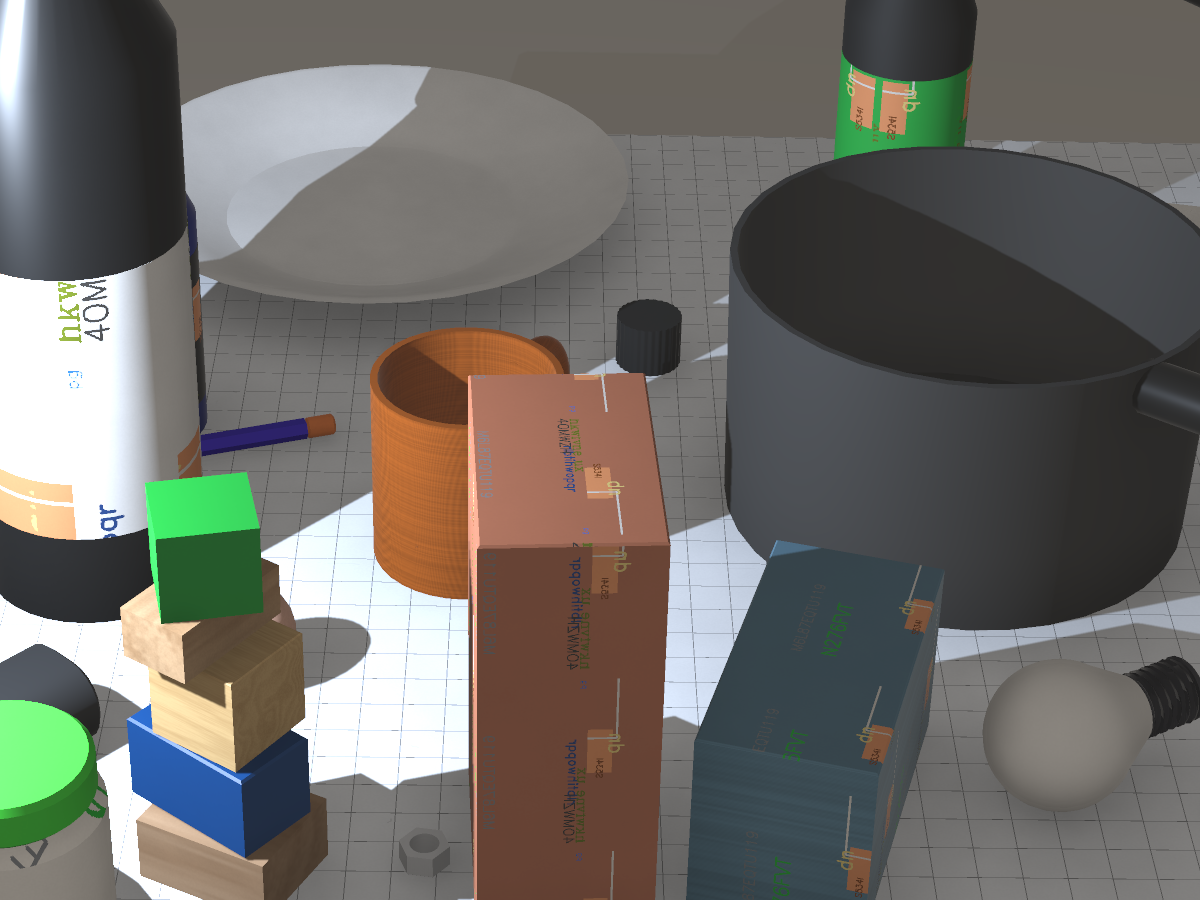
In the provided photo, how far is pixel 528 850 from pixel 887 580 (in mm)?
180

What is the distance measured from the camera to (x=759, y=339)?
117.3 cm

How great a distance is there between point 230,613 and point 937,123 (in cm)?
50.6

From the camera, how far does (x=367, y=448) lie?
4.219 ft

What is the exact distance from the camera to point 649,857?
3.277 ft

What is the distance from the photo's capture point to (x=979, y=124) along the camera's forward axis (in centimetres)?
323.4

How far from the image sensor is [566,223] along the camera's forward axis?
1.43m

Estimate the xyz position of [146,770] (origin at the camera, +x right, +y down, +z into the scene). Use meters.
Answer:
(-0.158, 0.112, 1.035)

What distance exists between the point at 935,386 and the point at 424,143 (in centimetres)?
46.9

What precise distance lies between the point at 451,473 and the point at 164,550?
0.22 meters

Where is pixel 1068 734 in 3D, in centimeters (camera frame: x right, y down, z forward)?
(16.6, 10.1, 105.7)

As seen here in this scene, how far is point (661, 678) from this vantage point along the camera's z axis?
0.96 m

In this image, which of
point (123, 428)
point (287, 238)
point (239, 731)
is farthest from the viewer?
point (287, 238)

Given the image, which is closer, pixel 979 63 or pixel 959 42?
pixel 959 42

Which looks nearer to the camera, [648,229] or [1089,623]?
[1089,623]

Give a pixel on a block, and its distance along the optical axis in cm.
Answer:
(220, 790), 101.1 cm

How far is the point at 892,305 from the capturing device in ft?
4.34

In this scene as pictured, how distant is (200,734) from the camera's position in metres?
1.01
